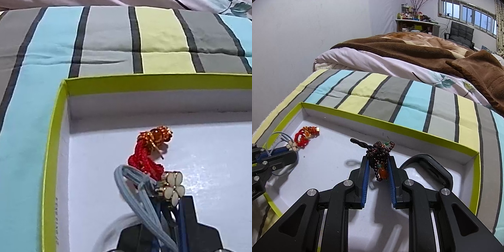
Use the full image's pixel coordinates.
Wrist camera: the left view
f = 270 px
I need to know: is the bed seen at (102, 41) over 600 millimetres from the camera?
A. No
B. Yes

A

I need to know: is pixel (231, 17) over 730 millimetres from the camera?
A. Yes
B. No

B

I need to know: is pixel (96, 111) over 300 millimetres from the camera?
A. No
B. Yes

A

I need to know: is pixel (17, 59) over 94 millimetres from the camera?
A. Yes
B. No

A

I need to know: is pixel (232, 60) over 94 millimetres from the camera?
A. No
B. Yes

B

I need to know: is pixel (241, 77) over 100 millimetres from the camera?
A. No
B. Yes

B

